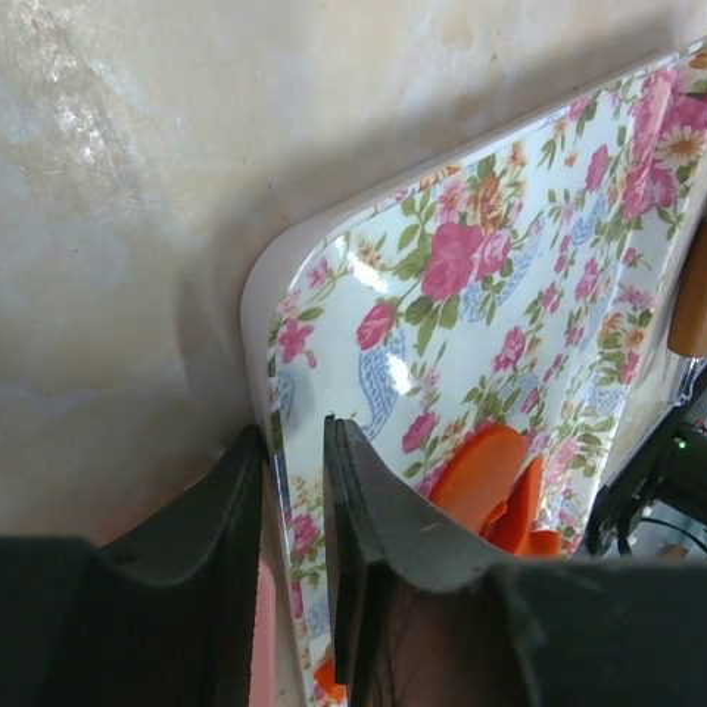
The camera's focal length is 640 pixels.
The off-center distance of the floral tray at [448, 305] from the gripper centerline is 4 cm right.
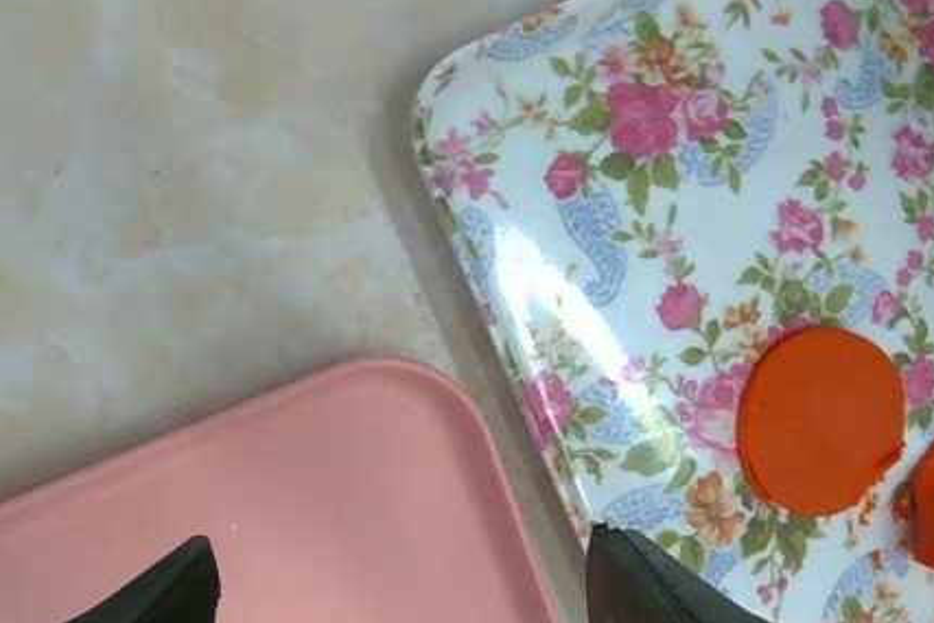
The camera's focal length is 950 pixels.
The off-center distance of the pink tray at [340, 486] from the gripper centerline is 2 cm left.
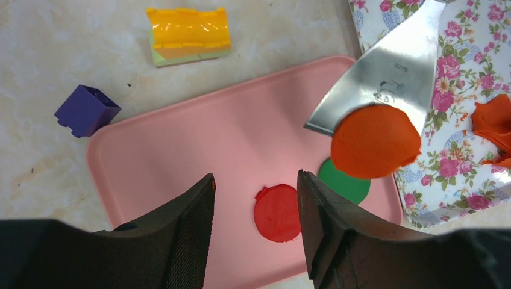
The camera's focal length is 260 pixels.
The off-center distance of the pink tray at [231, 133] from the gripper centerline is 3 cm left.
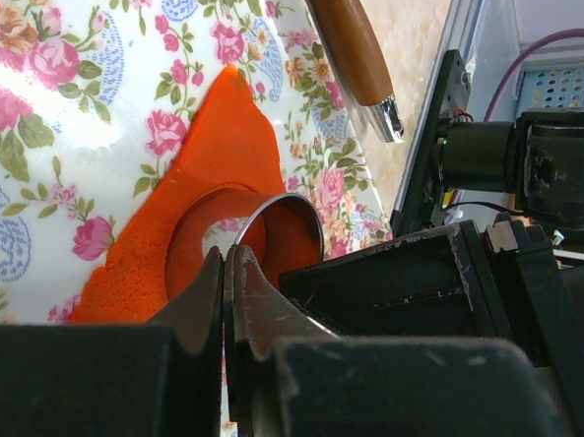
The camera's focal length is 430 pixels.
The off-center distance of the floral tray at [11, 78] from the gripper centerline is 7 cm left.
